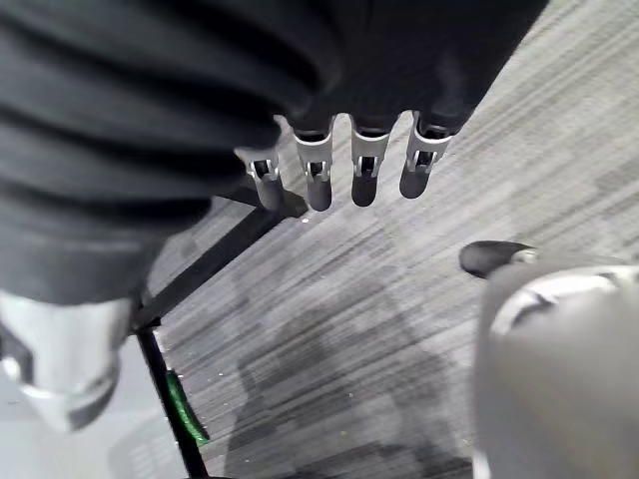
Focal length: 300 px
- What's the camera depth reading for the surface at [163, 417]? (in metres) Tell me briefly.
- Close to 0.794 m.
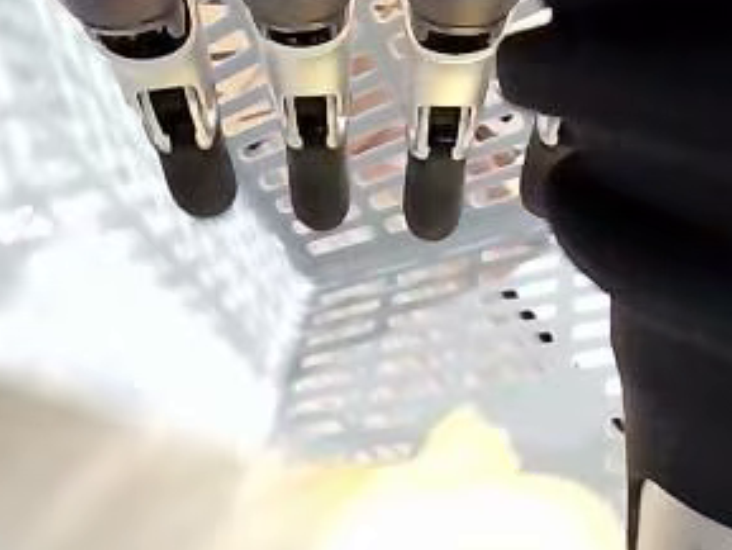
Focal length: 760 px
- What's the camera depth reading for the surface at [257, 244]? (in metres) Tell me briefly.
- Close to 0.410 m.
